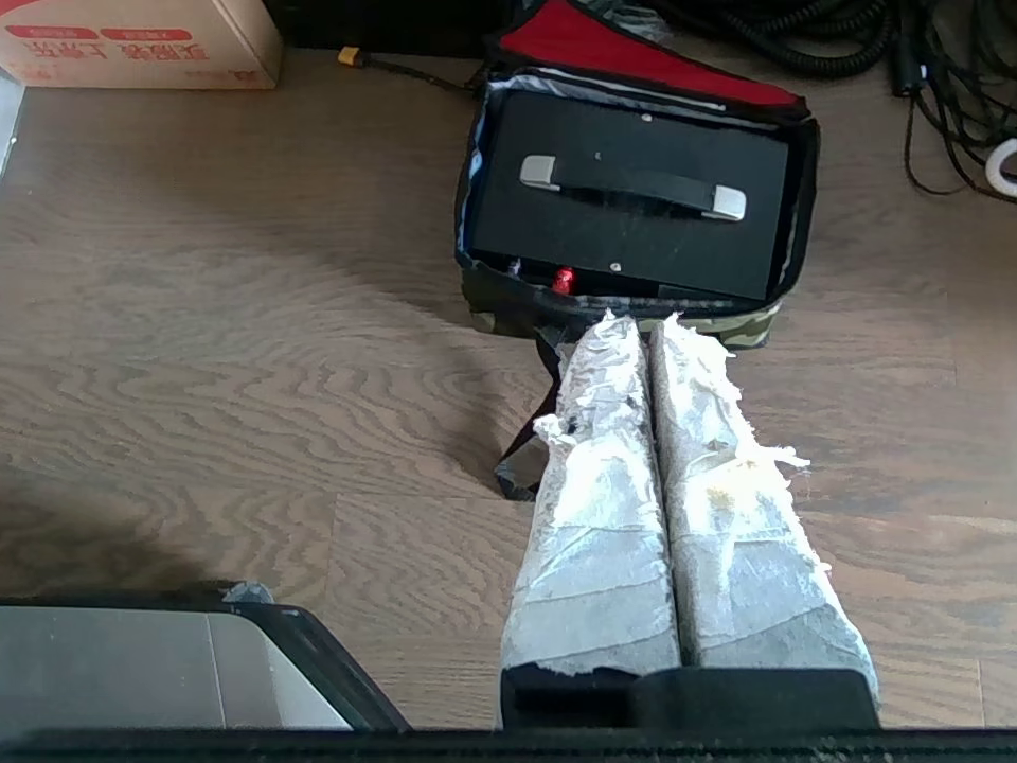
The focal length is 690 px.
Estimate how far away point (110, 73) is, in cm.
78.3
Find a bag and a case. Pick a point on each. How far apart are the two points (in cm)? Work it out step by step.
Bag: pixel (743, 327), depth: about 60.5 cm
Case: pixel (635, 228), depth: about 59.4 cm
Offset across the image: about 12.9 cm
Depth offset = 60.5 - 59.4 = 1.1 cm
Total distance = sqrt(offset across the image^2 + depth offset^2) = sqrt(12.9^2 + 1.1^2) = 12.9 cm
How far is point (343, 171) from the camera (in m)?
0.777
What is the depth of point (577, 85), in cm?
62.6
